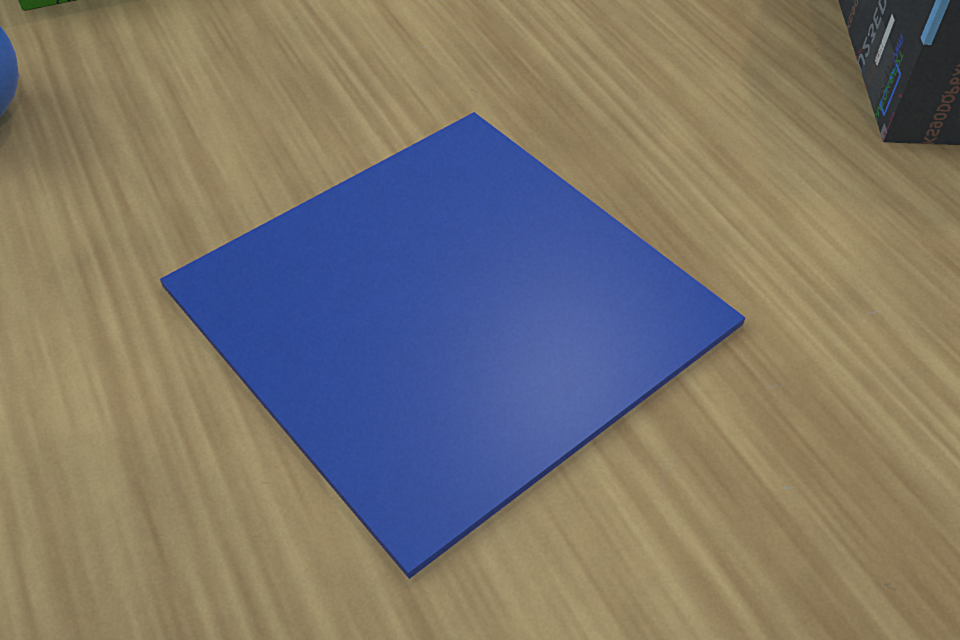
| pixel (483, 154) distance from viewpoint | 280 millimeters. |
| the tile at (447, 330) camera range | 238 millimeters. |
| nearer of pixel (630, 301) and pixel (786, 62) | Pixel (630, 301). |
| estimated 3D distance, pixel (389, 163) to the tile at (447, 330) | 64 millimeters. |
| farther target (pixel (619, 371), pixel (635, 215)) | Pixel (635, 215). |
| estimated 3D distance, pixel (483, 154) to pixel (619, 371) | 85 millimeters. |
